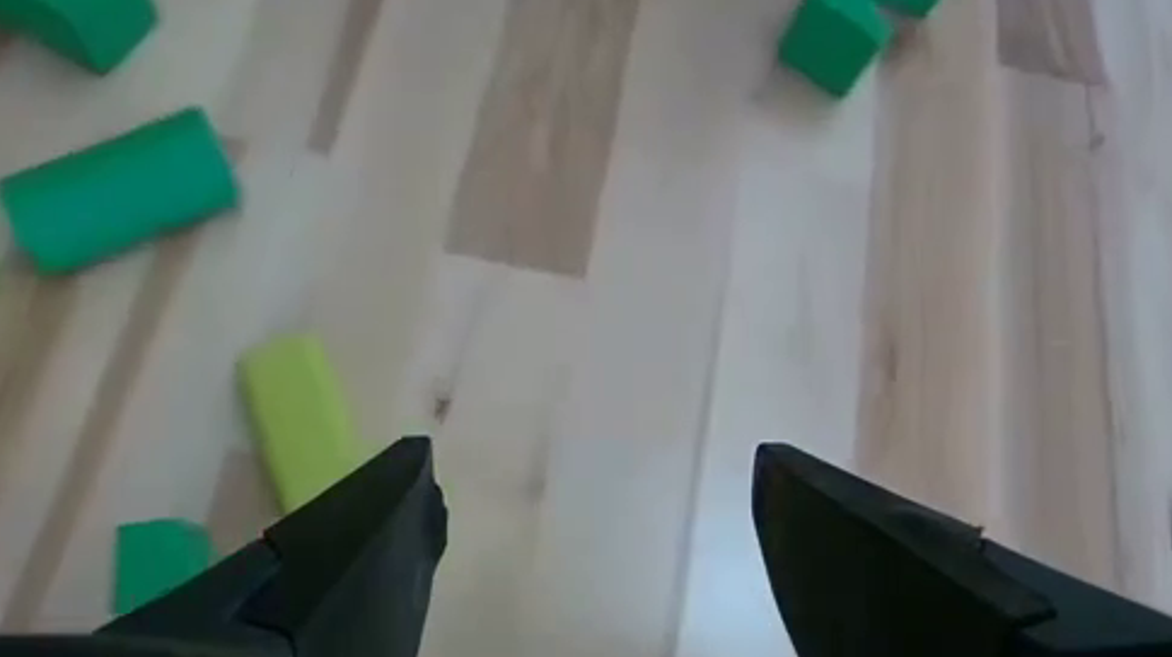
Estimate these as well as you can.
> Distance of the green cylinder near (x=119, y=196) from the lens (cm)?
22.3 cm
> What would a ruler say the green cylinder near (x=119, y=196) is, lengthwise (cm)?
6.2 cm
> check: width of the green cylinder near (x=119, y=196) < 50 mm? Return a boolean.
True
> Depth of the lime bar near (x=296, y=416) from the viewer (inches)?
8.4 in
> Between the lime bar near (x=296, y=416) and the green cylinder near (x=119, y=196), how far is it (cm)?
8.3 cm
